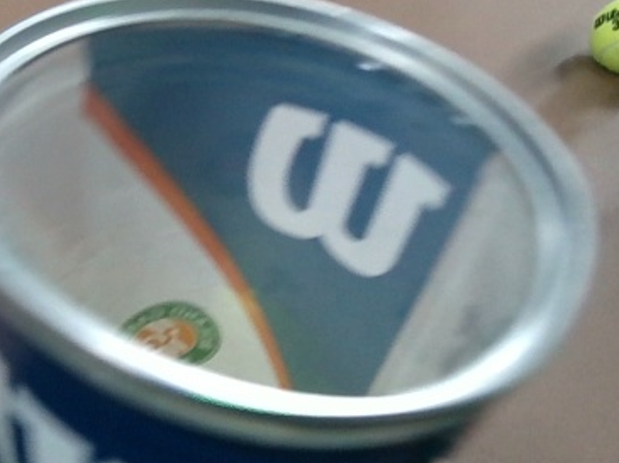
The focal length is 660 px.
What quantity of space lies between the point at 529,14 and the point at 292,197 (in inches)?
23.10

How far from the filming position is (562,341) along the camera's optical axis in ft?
1.183

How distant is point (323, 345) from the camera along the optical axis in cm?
17.0

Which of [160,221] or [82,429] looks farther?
[160,221]

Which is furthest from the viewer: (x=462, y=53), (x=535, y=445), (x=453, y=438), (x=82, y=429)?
(x=462, y=53)

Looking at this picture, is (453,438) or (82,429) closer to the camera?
(82,429)

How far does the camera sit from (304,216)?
158 millimetres

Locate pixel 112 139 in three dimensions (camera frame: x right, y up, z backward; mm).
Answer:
(-43, 20, -138)

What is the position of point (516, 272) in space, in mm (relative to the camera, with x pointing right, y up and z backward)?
(39, -7, -130)

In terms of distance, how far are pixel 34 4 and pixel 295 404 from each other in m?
0.481

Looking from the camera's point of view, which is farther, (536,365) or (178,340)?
(536,365)

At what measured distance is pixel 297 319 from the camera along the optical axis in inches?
6.67

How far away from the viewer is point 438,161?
139 millimetres

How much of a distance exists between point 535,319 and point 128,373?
7.4cm

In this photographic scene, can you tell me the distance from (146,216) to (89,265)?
1.8 centimetres

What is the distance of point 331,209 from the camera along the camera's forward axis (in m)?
0.155

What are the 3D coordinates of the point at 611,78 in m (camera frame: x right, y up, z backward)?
(0.261, 0.134, -0.597)

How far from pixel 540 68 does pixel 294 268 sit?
48.4 cm

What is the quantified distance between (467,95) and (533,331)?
0.049 m

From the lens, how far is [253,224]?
0.161m

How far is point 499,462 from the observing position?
0.300 m

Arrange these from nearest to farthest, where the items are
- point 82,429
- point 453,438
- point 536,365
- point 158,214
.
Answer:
point 82,429
point 453,438
point 158,214
point 536,365

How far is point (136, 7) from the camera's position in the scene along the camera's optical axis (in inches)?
5.25
